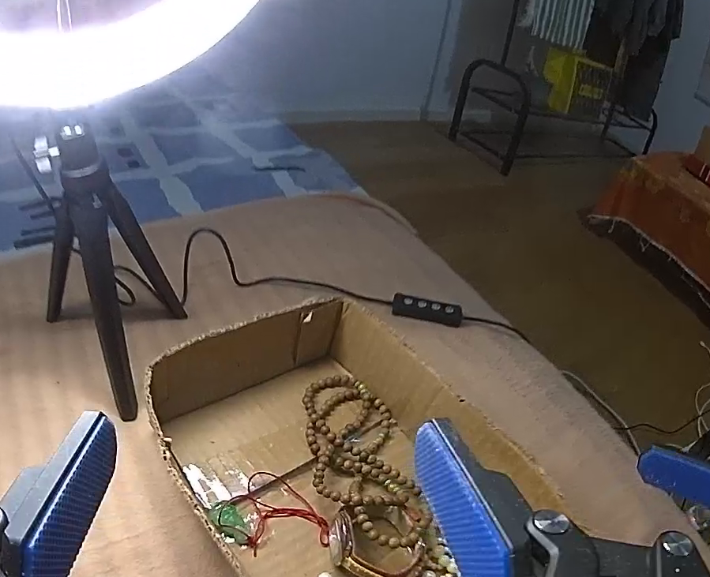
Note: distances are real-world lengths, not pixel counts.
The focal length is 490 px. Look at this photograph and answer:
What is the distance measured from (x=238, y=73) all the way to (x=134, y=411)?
1485mm

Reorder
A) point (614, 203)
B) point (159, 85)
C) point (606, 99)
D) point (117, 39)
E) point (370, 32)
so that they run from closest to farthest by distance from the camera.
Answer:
1. point (117, 39)
2. point (159, 85)
3. point (614, 203)
4. point (370, 32)
5. point (606, 99)

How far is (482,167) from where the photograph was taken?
69.37 inches

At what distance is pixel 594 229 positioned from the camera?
155.8 cm

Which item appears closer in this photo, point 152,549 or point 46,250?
point 152,549

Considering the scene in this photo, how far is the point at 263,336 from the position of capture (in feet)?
1.095

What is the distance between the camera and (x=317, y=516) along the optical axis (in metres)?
0.279

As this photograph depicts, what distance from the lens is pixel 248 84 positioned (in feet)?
5.152

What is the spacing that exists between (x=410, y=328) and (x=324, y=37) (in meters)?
1.511

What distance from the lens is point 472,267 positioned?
3.952 feet

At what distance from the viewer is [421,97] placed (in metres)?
2.022

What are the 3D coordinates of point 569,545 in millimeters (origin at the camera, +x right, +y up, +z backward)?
(41, -45, -74)

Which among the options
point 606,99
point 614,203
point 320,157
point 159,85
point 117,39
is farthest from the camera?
point 606,99

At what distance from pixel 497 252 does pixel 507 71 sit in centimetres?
78.3

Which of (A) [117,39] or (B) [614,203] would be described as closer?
(A) [117,39]

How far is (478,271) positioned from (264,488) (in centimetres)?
99.5

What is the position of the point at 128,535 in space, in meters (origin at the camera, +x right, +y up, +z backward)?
(-0.130, -0.150, -0.241)

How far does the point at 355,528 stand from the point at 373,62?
6.055ft

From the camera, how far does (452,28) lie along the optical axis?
1.868 meters

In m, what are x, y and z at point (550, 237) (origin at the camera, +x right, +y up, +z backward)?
(0.619, 0.156, -1.435)

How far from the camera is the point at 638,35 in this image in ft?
5.319

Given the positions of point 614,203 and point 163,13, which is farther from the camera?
point 614,203

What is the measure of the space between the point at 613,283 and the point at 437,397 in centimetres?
121.9
